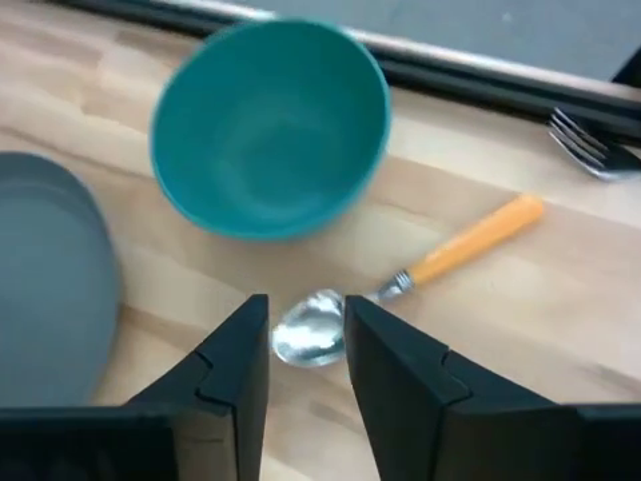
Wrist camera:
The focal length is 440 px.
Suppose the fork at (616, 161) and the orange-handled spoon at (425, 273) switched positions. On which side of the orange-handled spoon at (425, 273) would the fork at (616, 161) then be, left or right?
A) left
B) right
A) left
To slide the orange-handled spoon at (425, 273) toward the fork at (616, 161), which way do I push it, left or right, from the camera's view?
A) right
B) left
A) right
